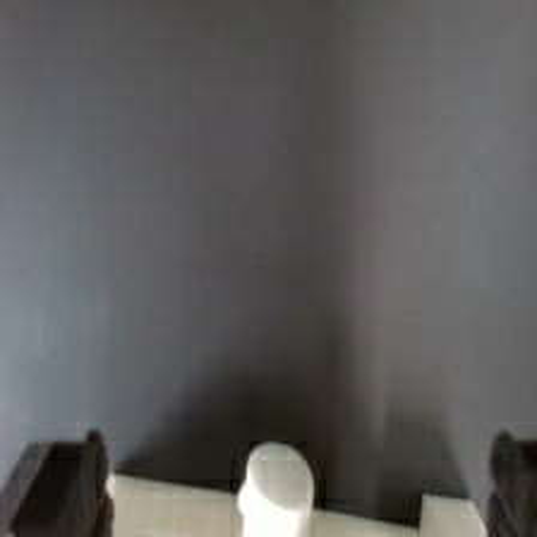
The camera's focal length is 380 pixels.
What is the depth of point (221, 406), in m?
0.14
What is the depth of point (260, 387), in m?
0.14
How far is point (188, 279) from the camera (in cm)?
13.5
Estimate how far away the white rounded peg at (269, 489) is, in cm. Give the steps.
Physical span ≈ 2.2 cm
Endpoints: (240, 489), (312, 489)
Span in the image = 312 - 240 = 72 px
Distance from the camera = focal length * physical span / span in the image = 380 * 2.2 / 72 = 11.6 cm
